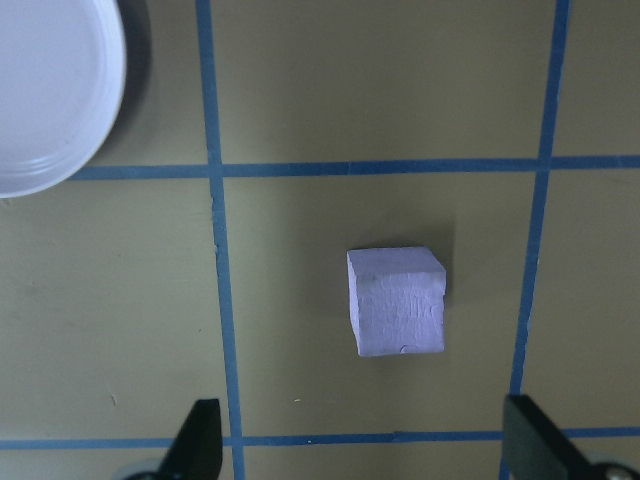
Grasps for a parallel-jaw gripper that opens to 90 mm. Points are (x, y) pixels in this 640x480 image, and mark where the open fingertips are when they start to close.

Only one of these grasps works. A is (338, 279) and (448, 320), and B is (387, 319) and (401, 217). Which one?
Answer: A

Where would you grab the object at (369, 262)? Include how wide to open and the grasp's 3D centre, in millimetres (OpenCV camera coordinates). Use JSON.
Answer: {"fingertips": [[339, 299], [449, 294]], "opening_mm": 79, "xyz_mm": [49, 43, 333]}

